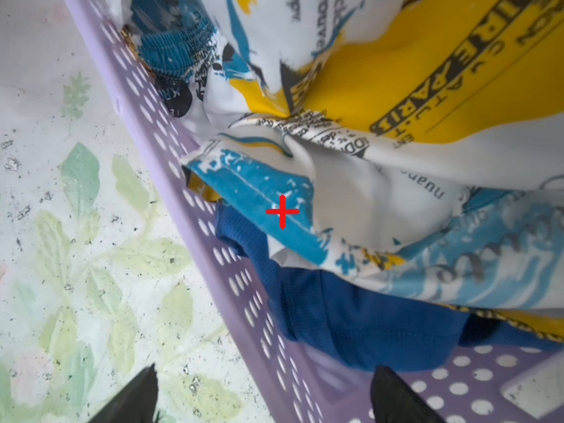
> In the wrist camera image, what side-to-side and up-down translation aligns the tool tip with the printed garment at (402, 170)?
Right: 6.0 cm / up: 6.0 cm.
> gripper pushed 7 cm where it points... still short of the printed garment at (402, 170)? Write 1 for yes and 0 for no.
0
